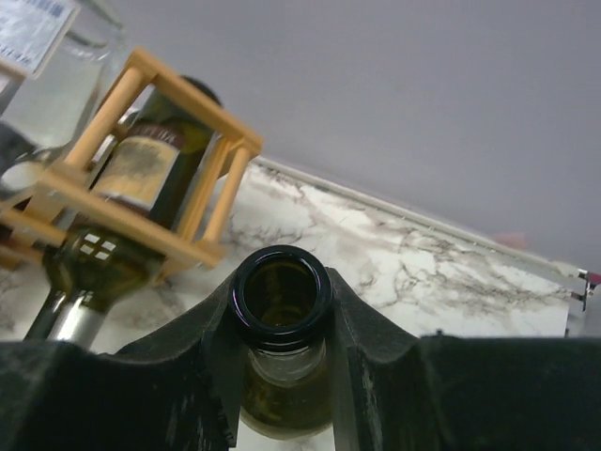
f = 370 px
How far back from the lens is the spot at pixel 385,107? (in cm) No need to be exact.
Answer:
The spot at pixel 385,107 sits about 37 cm away.
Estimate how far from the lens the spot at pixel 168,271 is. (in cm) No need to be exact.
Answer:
The camera is 32 cm from the spot at pixel 168,271.
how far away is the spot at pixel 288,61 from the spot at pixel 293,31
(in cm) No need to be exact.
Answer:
Approximately 4 cm.
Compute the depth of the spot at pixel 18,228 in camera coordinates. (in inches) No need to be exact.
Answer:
About 12 in.
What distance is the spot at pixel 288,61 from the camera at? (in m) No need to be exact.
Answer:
I'd estimate 0.38 m.
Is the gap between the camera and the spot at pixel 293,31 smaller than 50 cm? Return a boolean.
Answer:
True
